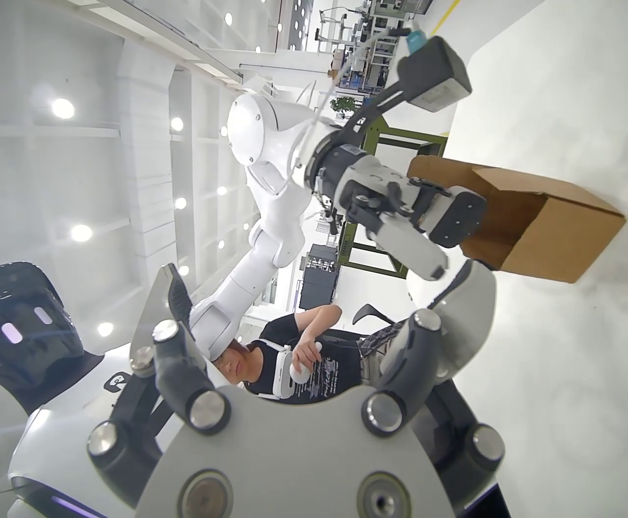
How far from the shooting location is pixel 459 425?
0.07 metres

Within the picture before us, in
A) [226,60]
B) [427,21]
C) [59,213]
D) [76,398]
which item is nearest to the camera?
[76,398]

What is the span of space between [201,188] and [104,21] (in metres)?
2.93

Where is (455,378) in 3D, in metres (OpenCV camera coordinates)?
(0.263, 0.216, 0.391)

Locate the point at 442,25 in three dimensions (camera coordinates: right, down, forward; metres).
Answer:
(1.427, -2.348, 2.131)

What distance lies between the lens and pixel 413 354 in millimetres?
69

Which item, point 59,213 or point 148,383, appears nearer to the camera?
point 148,383

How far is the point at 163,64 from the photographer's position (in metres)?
3.69

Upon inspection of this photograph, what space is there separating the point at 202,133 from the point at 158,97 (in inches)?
41.81

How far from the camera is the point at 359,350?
0.90m

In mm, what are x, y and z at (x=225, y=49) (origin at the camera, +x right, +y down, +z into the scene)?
(-1597, -4187, 4506)

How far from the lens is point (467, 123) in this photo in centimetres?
46.9

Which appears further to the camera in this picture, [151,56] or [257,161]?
[151,56]

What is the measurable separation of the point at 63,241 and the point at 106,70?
8.553 ft

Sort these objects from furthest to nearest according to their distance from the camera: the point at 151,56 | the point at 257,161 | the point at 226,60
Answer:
the point at 226,60 → the point at 151,56 → the point at 257,161

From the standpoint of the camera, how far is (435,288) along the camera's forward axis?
514mm

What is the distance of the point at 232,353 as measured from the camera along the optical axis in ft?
2.66

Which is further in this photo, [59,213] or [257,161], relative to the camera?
[59,213]

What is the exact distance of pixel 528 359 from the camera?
0.25m

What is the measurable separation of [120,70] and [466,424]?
16.481 ft

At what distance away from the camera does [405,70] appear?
156 millimetres

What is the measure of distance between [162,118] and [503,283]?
202.78 inches

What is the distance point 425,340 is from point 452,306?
0.02 metres
